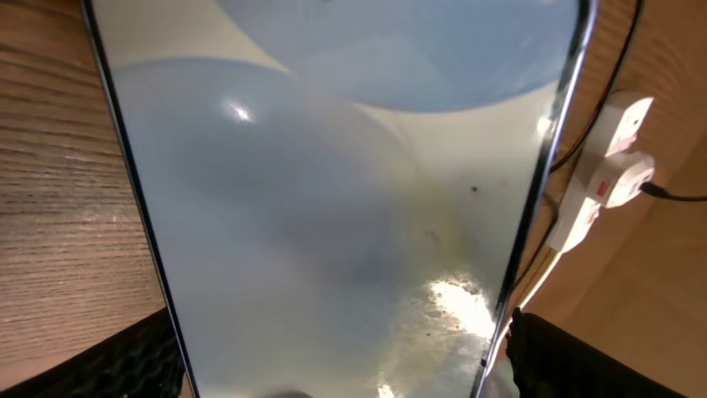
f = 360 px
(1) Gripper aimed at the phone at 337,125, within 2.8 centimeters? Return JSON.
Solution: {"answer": false}
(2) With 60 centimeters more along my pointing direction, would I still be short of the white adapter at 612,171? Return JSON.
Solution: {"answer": false}
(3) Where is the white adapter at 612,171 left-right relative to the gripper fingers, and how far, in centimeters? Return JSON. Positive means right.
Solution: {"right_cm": 26.3}
